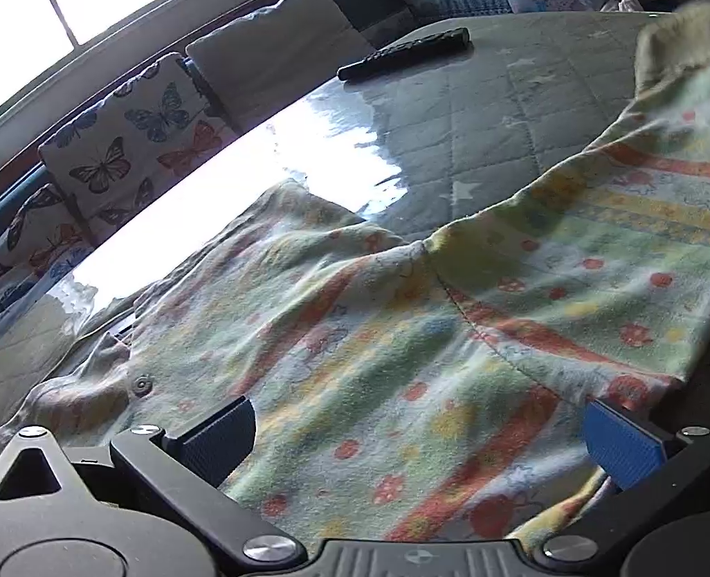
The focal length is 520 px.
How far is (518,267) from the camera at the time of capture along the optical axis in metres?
0.216

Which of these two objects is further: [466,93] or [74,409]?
[466,93]

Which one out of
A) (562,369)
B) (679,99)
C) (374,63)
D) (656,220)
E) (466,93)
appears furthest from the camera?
(374,63)

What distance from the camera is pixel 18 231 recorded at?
147.3 cm

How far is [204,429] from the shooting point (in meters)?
0.117

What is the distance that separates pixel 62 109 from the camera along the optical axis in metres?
2.081

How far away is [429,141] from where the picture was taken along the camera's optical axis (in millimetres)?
361

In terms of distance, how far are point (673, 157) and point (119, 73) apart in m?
2.561

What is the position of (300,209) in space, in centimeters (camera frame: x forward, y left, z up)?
(34.0, 3.7, 5.3)

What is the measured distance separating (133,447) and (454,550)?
65mm

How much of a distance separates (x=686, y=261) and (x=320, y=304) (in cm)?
16.8

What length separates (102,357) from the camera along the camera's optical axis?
332 millimetres

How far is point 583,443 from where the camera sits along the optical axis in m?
0.144

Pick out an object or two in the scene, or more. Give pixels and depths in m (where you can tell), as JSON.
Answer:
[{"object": "sleeve cuff", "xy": [684, 43]}, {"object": "small patterned garment", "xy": [418, 317], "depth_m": 0.218}, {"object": "quilted table cover", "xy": [556, 95], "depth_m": 0.338}, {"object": "black remote control", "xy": [404, 54], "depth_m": 0.548}]

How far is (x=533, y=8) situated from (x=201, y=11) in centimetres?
172.2

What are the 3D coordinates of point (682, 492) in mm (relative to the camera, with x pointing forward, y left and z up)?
(66, -52, -34)

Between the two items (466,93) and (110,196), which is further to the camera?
(110,196)

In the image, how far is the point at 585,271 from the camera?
0.197 metres
